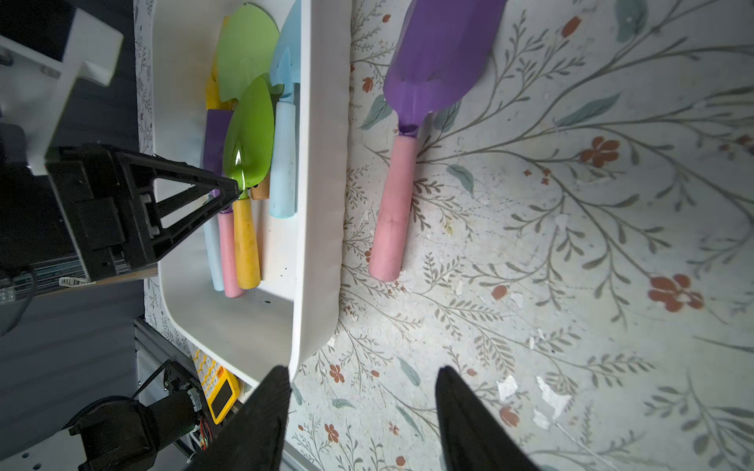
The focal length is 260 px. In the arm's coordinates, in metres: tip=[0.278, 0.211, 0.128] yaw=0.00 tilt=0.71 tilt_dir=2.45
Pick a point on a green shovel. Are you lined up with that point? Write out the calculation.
Green shovel: at (248, 134)
Where the gripper would land if lowered straight down: (456, 300)
Error right in the image ~ -0.182 m
Error up in the image ~ 0.131 m
Image right, in the arm's axes = (cos(yaw), sin(yaw)) = (cos(0.00), sin(0.00)) = (1.000, 0.000)
Image up, in the arm's axes = (-sin(yaw), cos(yaw)) = (0.000, 1.000)
Move = error right * image right + error up * image up = -0.182 * (1.000, 0.000) + 0.131 * (0.000, 1.000) = (-0.182, 0.131) m
New position = tip + move = (0.278, 0.211) + (-0.182, 0.131) = (0.096, 0.342) m
Length of the move = sqrt((-0.182)**2 + 0.131**2) = 0.224 m
Lined up (within 0.02 m)? 0.224 >= 0.02, so no
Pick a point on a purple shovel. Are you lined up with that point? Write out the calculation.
Purple shovel: at (440, 61)
Where the gripper would land if lowered straight down: (456, 300)
Error right in the image ~ -0.004 m
Error up in the image ~ 0.148 m
Image right, in the arm's axes = (cos(yaw), sin(yaw)) = (cos(0.00), sin(0.00)) = (1.000, 0.000)
Image up, in the arm's axes = (-sin(yaw), cos(yaw)) = (0.000, 1.000)
Move = error right * image right + error up * image up = -0.004 * (1.000, 0.000) + 0.148 * (0.000, 1.000) = (-0.004, 0.148) m
New position = tip + move = (0.278, 0.211) + (-0.004, 0.148) = (0.274, 0.359) m
Length of the move = sqrt((-0.004)**2 + 0.148**2) = 0.148 m
Lined up (within 0.02 m)? 0.148 >= 0.02, so no
